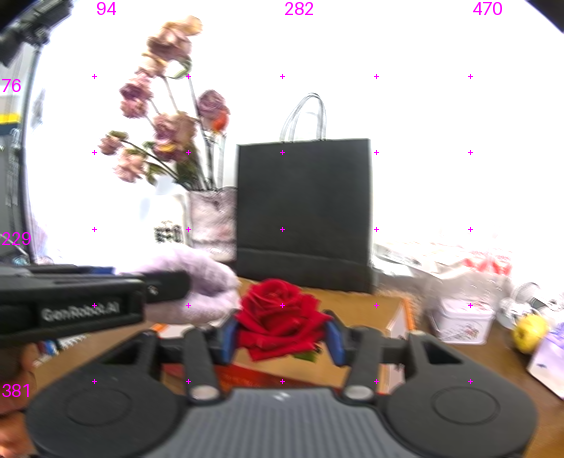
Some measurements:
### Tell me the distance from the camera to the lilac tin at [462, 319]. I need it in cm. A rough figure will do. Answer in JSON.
{"value_cm": 35}

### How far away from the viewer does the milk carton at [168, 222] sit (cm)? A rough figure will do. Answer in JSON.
{"value_cm": 50}

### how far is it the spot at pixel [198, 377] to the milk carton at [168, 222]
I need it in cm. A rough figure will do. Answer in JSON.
{"value_cm": 50}

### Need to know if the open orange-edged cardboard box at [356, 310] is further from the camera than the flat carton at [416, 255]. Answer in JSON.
{"value": true}

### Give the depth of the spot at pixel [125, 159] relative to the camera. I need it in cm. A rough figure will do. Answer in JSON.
{"value_cm": 42}

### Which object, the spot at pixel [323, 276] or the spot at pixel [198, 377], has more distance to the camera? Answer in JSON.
{"value": "spot at pixel [323, 276]"}

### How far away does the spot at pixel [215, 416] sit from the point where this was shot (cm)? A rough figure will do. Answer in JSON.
{"value_cm": 5}

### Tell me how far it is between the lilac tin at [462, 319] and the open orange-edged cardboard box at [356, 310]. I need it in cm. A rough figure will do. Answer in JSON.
{"value_cm": 19}

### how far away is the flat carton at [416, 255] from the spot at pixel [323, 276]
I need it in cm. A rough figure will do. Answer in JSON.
{"value_cm": 16}

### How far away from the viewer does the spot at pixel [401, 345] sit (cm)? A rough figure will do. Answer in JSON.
{"value_cm": 9}

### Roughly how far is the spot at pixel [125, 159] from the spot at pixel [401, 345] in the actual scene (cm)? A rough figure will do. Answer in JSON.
{"value_cm": 53}

